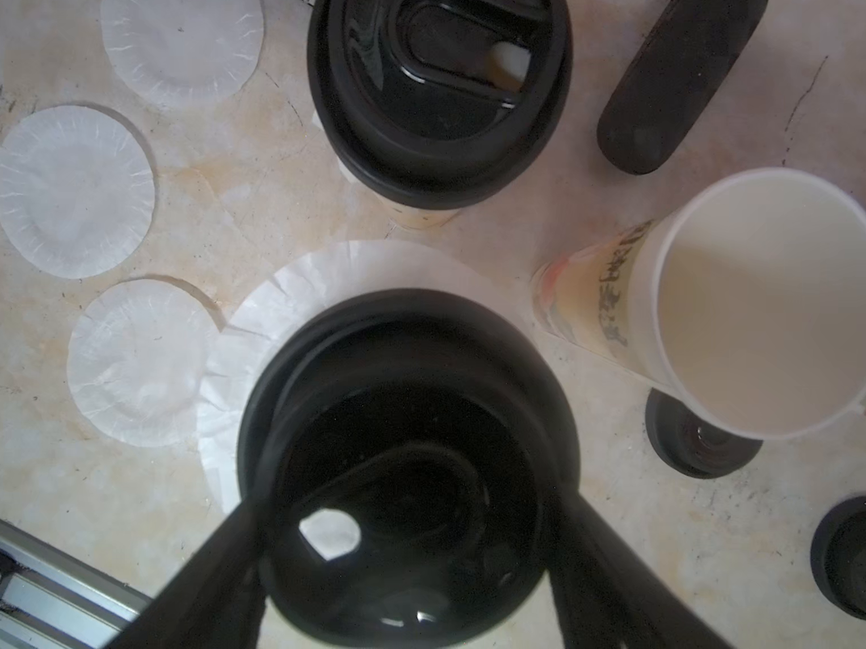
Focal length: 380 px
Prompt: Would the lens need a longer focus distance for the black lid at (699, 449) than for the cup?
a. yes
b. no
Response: a

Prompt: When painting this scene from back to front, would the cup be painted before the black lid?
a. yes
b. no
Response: b

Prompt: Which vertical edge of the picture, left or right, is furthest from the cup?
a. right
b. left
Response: b

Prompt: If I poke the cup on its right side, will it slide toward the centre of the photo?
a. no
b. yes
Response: b

